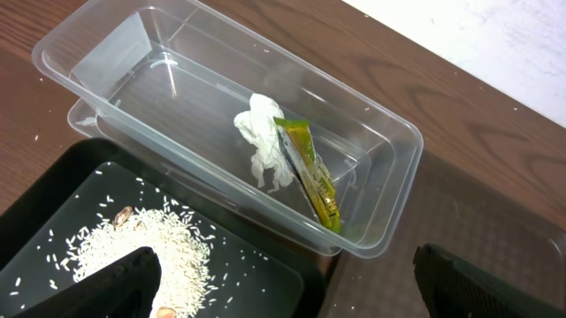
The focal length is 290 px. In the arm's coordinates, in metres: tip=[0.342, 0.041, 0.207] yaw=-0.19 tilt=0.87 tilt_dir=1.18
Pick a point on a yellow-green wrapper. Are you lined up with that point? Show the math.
Yellow-green wrapper: pixel (309, 168)
Where the gripper would land if lowered straight down: (234, 271)
Gap right in the picture: about 0.068 m
Gap up in the picture: about 0.102 m
Picture right, in the arm's axes = (cos(yaw), sin(yaw)) = (cos(-0.19), sin(-0.19)) = (0.982, -0.189)
Picture up, in the arm's axes = (-sin(yaw), cos(yaw)) = (0.189, 0.982)
Move = gap right * picture right + gap up * picture up = 0.068 * (0.982, -0.189) + 0.102 * (0.189, 0.982) = (0.086, 0.087) m
Goal = tip + move = (0.342, 0.041) + (0.086, 0.087) = (0.428, 0.128) m
Distance to move = sqrt(0.086^2 + 0.087^2) = 0.122 m
Lined up (within 0.02 m)? 0.122 >= 0.02, so no
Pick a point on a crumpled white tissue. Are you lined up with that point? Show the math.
Crumpled white tissue: pixel (263, 141)
Where the gripper would land if lowered straight down: (234, 271)
Gap right in the picture: about 0.019 m
Gap up in the picture: about 0.129 m
Picture right, in the arm's axes = (cos(yaw), sin(yaw)) = (cos(-0.19), sin(-0.19)) = (0.982, -0.189)
Picture up, in the arm's axes = (-sin(yaw), cos(yaw)) = (0.189, 0.982)
Move = gap right * picture right + gap up * picture up = 0.019 * (0.982, -0.189) + 0.129 * (0.189, 0.982) = (0.043, 0.123) m
Goal = tip + move = (0.342, 0.041) + (0.043, 0.123) = (0.385, 0.164) m
Distance to move = sqrt(0.043^2 + 0.123^2) = 0.130 m
Lined up (within 0.02 m)? 0.130 >= 0.02, so no
